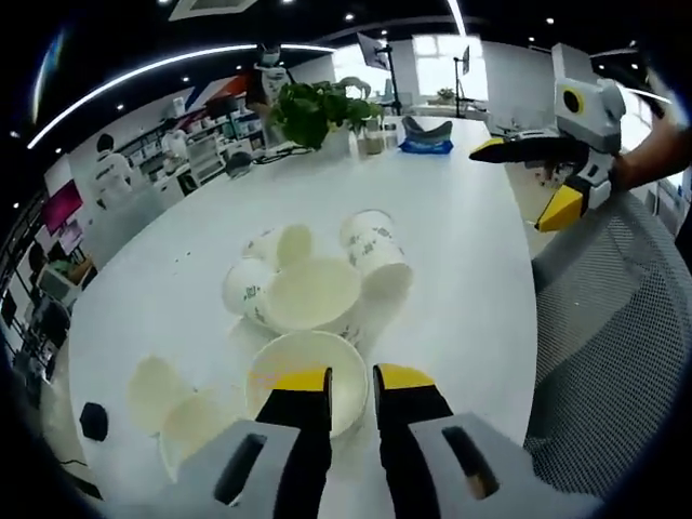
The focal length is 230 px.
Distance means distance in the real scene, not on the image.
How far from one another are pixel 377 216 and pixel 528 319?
214 mm

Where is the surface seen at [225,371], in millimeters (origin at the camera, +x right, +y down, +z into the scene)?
(-138, 123, 202)

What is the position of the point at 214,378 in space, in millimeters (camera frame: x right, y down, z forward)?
(-151, 132, 194)

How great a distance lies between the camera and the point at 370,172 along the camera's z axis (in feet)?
1.855

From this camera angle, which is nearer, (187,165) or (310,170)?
(310,170)

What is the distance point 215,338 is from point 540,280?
43.5cm

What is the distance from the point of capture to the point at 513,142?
18.2 cm

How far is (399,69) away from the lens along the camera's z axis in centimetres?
366.2

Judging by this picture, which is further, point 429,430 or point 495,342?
point 495,342

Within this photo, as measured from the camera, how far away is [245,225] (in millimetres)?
449

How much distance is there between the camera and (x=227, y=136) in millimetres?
3158

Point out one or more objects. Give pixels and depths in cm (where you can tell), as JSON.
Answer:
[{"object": "mesh chair", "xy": [611, 346]}, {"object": "potted plant", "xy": [314, 108], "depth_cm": 55.7}, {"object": "white table", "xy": [476, 270], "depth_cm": 26.0}, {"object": "upright paper cup", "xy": [309, 348], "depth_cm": 13.6}]

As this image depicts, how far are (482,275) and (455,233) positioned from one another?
0.308ft

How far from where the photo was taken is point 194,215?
1.927 ft

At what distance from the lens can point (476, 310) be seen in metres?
0.217

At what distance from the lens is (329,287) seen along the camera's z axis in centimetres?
16.3

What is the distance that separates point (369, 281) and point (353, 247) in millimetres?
45

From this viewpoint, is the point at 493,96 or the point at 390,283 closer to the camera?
the point at 390,283
